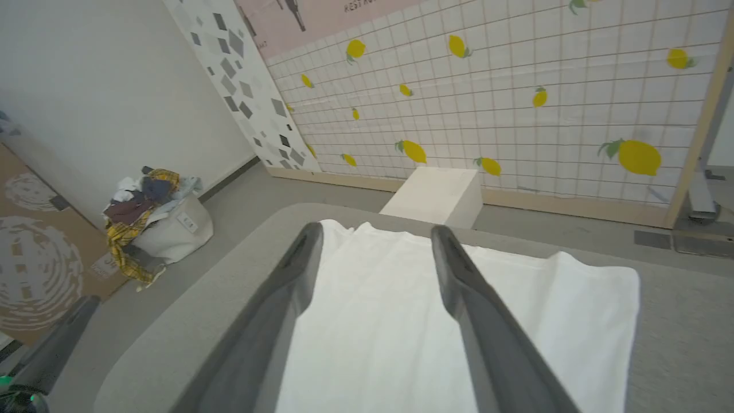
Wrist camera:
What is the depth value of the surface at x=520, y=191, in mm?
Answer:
approx. 840 mm
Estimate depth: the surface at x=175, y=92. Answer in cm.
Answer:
approx. 163.8 cm
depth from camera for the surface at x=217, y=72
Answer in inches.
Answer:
approx. 54.2 in
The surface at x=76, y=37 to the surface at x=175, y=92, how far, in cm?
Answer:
approx. 47.6 cm
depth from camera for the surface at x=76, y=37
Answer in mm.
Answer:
approx. 1261 mm
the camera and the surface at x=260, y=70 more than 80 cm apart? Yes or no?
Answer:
yes
